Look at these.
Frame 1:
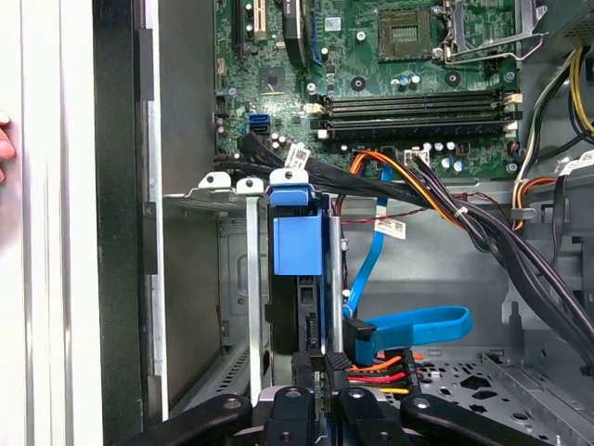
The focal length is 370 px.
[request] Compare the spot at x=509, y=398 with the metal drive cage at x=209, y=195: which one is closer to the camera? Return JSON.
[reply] {"value": "metal drive cage at x=209, y=195"}
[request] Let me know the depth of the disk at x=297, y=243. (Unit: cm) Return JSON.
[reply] {"value_cm": 16.7}
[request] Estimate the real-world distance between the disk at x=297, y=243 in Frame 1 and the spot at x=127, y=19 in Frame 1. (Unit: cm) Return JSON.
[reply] {"value_cm": 12.2}
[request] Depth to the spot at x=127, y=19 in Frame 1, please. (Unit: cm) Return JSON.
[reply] {"value_cm": 15.7}
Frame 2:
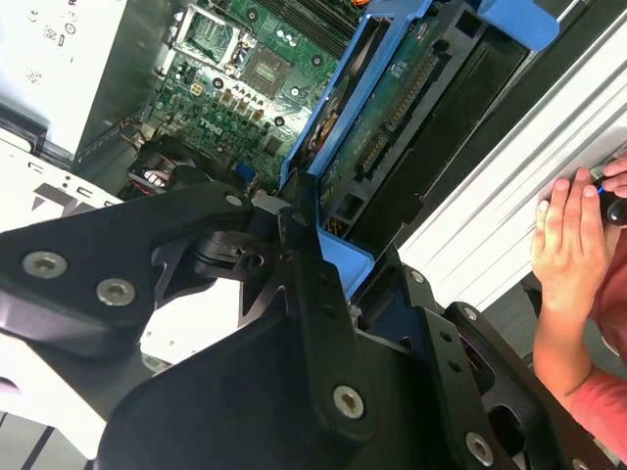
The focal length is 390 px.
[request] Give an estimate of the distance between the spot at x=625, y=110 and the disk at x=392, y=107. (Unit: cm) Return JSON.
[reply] {"value_cm": 46.5}
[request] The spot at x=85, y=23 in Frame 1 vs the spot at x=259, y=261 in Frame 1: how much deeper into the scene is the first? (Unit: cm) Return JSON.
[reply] {"value_cm": 17.6}
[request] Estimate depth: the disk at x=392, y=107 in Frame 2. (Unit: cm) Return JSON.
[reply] {"value_cm": 11.9}
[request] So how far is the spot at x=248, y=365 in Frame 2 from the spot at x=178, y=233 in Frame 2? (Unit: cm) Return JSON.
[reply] {"value_cm": 3.7}
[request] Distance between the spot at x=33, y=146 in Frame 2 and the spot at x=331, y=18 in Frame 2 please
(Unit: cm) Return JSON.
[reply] {"value_cm": 27.9}
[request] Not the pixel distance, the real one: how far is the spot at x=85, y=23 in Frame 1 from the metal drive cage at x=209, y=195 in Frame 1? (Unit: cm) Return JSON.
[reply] {"value_cm": 29.2}
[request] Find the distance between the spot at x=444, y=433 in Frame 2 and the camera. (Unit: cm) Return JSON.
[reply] {"value_cm": 7.1}
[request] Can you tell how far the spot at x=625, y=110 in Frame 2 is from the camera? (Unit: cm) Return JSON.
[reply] {"value_cm": 43.3}
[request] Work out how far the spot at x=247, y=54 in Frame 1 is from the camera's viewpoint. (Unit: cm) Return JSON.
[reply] {"value_cm": 31.4}
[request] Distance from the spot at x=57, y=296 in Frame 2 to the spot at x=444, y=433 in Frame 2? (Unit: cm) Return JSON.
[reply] {"value_cm": 7.2}
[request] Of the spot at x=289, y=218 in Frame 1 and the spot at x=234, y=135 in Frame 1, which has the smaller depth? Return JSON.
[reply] {"value": "spot at x=289, y=218 in Frame 1"}
